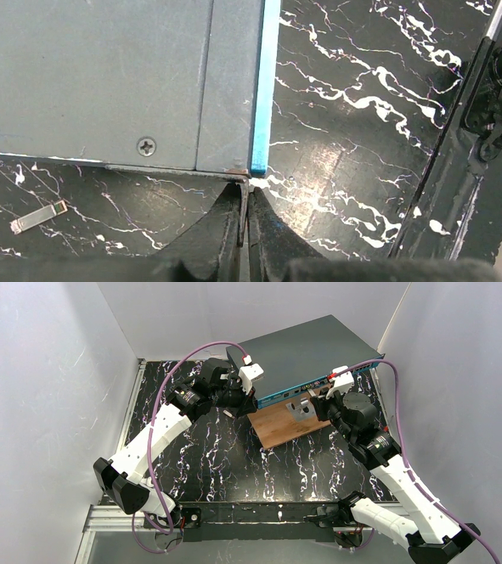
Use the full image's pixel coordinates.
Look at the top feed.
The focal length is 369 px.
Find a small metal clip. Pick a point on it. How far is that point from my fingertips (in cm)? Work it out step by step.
Where the fingertips would meet: pixel (243, 190), depth ≈ 14.9 cm
Small metal clip: pixel (38, 216), depth ≈ 39.1 cm
Ahead = object depth - fingertip depth = 39.1 - 14.9 = 24.2 cm
Right of the fingertips ≈ -22.3 cm
Down from the fingertips ≈ 5.7 cm
Total distance = √(ahead² + right² + down²) = √(24.2² + (-22.3)² + 5.7²) = 33.4 cm
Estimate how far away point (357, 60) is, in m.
0.460
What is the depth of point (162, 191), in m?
0.412
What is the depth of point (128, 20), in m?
0.105
